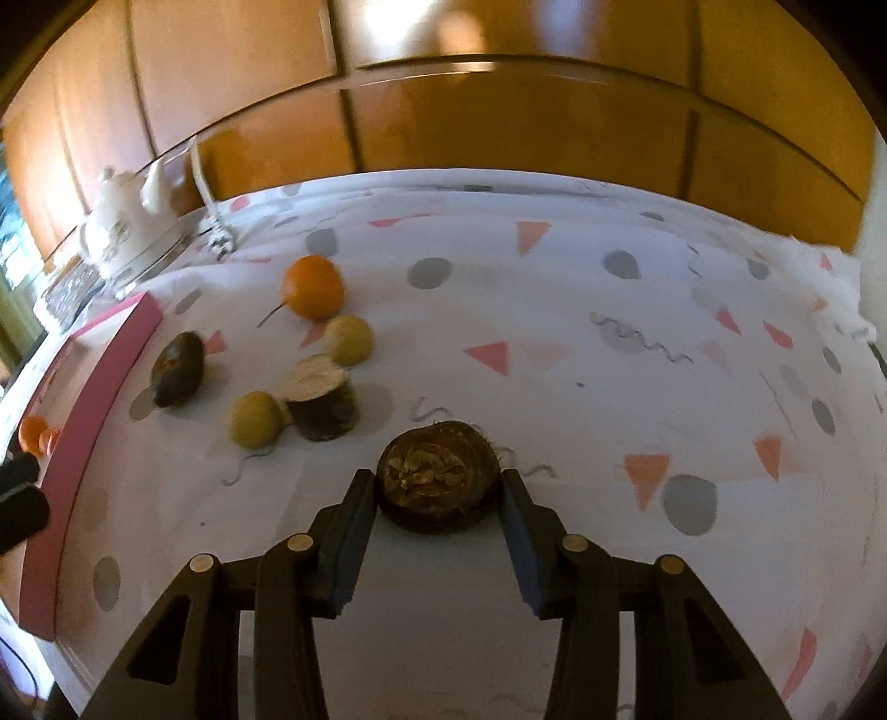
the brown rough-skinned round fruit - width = 4 centimetres
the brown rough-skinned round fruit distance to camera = 11 centimetres
